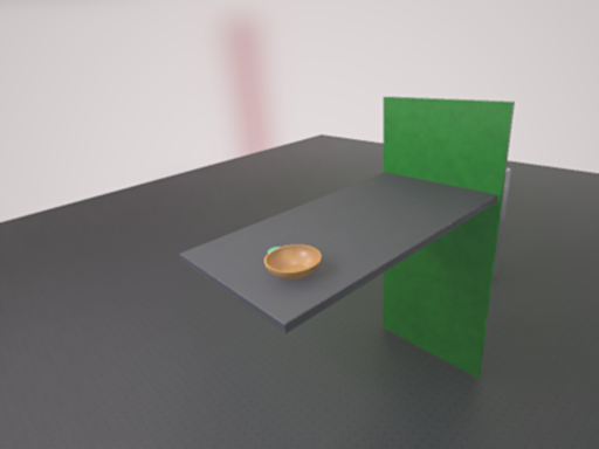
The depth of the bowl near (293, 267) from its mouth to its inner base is 4.5 cm.
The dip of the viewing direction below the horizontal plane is 24°.
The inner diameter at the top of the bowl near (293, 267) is 15.3 cm.
